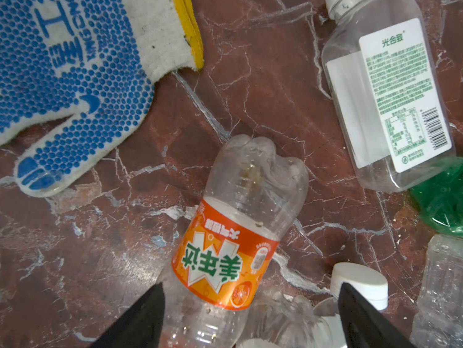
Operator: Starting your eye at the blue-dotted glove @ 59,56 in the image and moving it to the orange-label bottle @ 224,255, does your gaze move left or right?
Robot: Right
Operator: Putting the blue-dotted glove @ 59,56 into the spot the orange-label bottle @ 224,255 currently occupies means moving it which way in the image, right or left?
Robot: Right
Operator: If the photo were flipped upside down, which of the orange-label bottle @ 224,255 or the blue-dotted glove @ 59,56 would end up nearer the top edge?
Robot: The orange-label bottle
